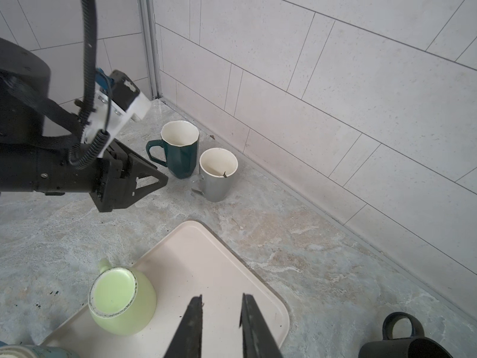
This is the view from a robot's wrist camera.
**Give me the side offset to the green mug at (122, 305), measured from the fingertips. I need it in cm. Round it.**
12 left

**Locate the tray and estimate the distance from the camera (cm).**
(209, 257), 40 cm

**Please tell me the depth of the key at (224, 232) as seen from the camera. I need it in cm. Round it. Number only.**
not visible

